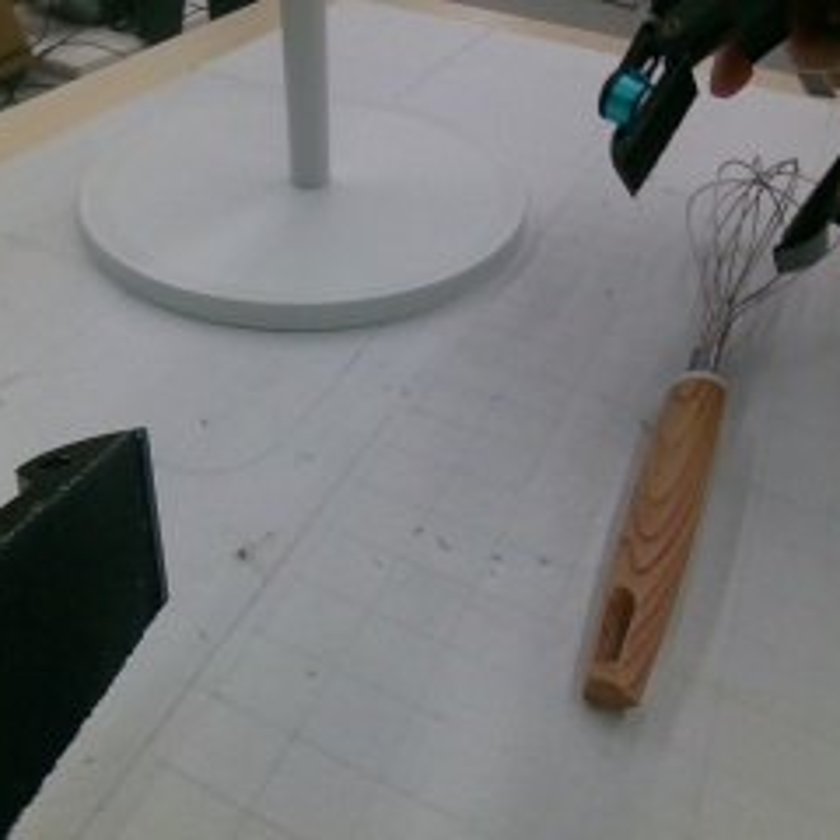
Prompt: Check whether the handle at (656, 537) measures more than 1.7 inches from side to side.
Response: no

Prompt: For my depth test, please say which of the handle at (656, 537) and the whisk is the farther object.
Response: whisk

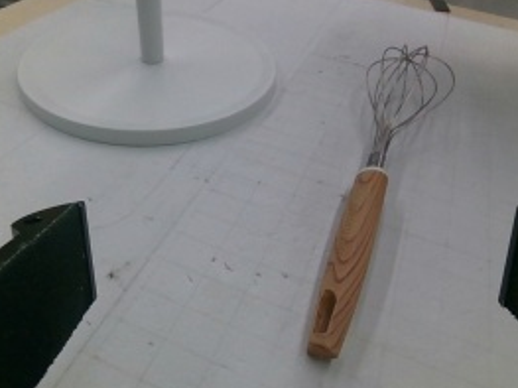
Prompt: For my depth test, please say which of the whisk and the handle at (351, 251) is the farther object.
Response: whisk

